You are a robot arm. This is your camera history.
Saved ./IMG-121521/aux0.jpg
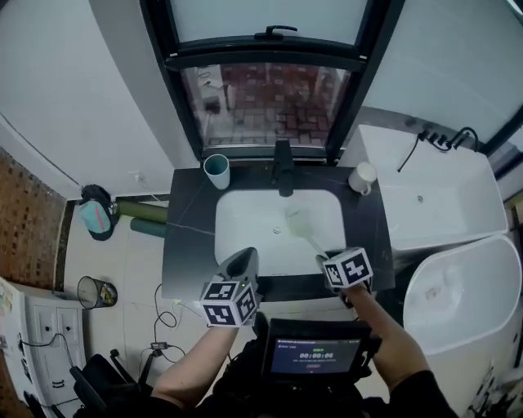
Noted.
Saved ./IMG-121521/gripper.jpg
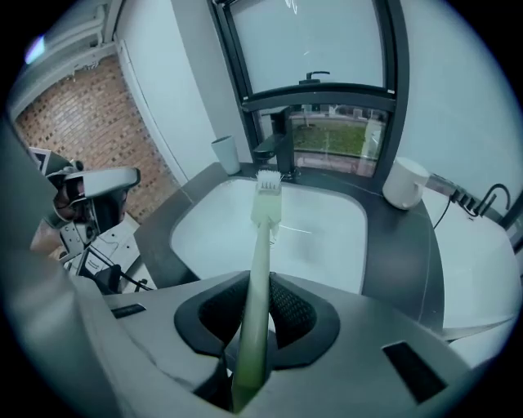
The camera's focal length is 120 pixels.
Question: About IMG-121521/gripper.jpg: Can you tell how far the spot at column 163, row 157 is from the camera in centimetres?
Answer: About 203.6cm.

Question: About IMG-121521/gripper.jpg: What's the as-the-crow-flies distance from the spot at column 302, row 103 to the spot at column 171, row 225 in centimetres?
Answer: About 97.2cm.

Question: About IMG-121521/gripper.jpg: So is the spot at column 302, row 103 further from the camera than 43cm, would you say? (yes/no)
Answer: Yes.

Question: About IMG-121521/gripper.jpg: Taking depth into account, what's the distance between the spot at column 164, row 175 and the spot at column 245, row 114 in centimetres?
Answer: About 235.7cm.

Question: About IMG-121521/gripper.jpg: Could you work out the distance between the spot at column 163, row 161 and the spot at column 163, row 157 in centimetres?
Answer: About 12.5cm.

